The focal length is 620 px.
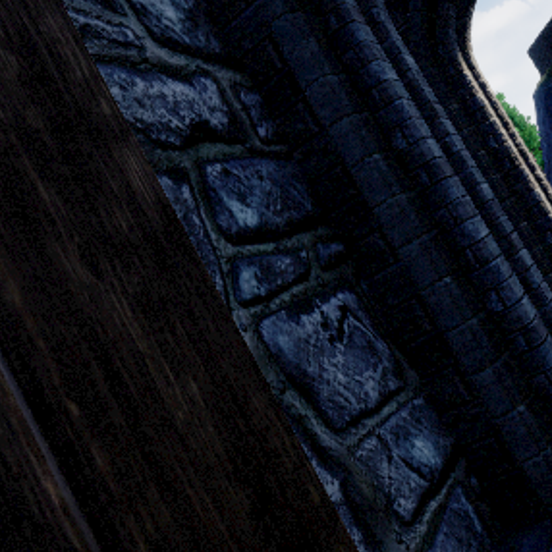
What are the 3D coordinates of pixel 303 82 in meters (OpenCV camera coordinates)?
(0.13, -0.84, 2.61)

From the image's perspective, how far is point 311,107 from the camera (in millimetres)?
2921

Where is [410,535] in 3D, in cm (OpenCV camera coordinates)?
(50, 94, 229)

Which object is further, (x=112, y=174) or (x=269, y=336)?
(x=269, y=336)

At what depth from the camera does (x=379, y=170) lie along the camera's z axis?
2.54 metres

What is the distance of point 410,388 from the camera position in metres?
2.79

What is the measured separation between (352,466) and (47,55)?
1682 mm

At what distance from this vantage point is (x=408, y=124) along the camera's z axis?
262 centimetres

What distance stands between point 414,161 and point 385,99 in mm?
307

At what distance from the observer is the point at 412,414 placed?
8.85 ft

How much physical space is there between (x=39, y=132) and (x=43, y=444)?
487 mm

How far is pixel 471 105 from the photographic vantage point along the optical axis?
14.2ft

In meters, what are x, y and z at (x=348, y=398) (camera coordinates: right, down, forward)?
(0.29, 0.46, 2.41)

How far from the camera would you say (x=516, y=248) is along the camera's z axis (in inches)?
111

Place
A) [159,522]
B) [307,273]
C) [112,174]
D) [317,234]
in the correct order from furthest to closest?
[317,234]
[307,273]
[112,174]
[159,522]

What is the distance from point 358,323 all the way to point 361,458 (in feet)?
2.05

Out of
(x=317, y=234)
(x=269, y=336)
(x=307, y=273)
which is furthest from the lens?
(x=317, y=234)

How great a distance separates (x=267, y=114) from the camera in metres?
3.03

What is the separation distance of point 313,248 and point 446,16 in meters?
2.63

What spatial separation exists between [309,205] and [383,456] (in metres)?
1.17

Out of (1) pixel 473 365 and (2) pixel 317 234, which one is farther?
(2) pixel 317 234

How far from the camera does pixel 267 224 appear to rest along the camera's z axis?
2.56 metres
